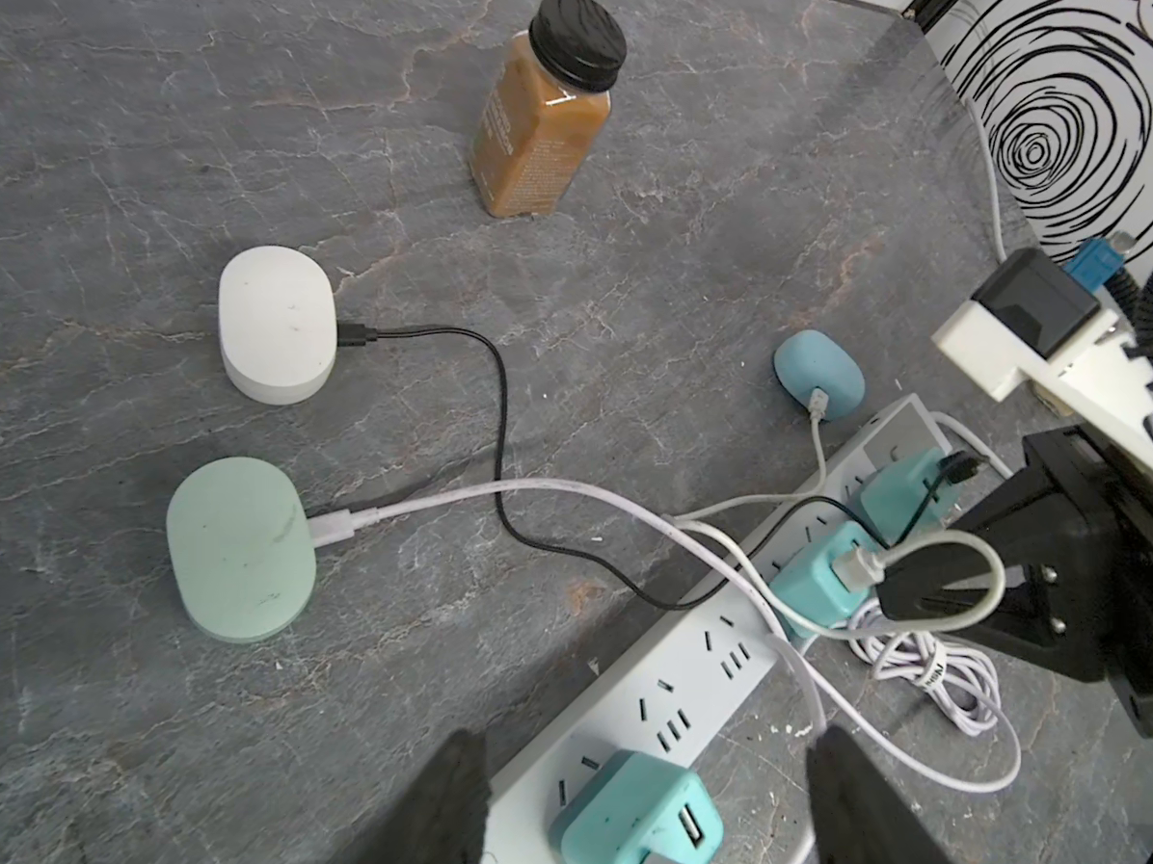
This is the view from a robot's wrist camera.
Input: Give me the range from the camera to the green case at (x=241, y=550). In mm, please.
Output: 218 mm
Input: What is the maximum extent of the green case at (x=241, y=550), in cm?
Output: 6 cm
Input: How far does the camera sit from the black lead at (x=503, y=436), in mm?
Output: 308 mm
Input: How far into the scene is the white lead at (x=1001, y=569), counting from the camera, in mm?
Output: 248 mm
